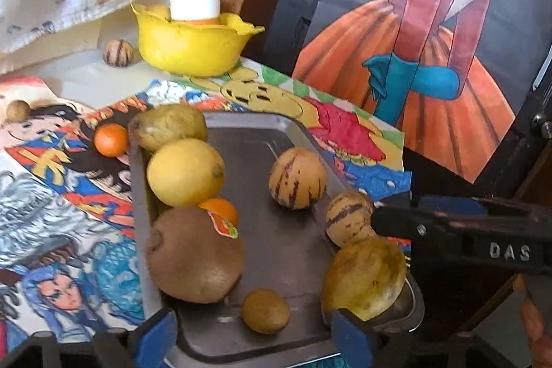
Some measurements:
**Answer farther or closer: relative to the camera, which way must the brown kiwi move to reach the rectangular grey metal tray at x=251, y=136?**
farther

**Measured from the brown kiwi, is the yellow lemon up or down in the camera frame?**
up

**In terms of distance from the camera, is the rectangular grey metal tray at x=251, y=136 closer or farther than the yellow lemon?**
farther

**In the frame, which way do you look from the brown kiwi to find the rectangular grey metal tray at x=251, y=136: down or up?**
up

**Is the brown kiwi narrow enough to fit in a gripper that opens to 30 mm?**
no

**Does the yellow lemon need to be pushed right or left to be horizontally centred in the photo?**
right

